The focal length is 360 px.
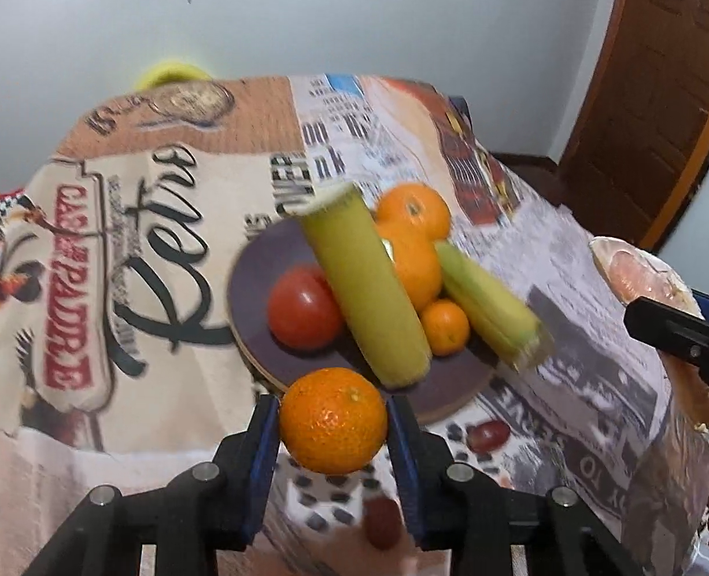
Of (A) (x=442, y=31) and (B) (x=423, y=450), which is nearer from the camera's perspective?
(B) (x=423, y=450)

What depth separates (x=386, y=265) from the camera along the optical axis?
182 millimetres

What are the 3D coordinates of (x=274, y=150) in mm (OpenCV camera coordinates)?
(-94, -166, 397)

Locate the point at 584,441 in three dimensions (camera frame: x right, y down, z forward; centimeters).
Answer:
(16.5, 10.4, 19.6)

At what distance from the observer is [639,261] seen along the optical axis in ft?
0.414

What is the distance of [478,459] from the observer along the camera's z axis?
7.15 inches

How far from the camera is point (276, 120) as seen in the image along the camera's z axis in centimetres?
44.1

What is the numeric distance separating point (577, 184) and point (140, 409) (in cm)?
231.2

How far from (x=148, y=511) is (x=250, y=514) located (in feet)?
0.077

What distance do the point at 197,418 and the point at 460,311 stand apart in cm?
17.3

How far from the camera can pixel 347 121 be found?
1.443 feet

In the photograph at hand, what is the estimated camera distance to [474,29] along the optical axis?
118.7 cm

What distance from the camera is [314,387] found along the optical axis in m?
0.106

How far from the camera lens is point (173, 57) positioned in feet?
2.917

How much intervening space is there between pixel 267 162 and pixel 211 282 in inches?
7.53

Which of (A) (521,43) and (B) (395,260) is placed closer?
(B) (395,260)

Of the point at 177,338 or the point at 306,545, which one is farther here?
the point at 177,338
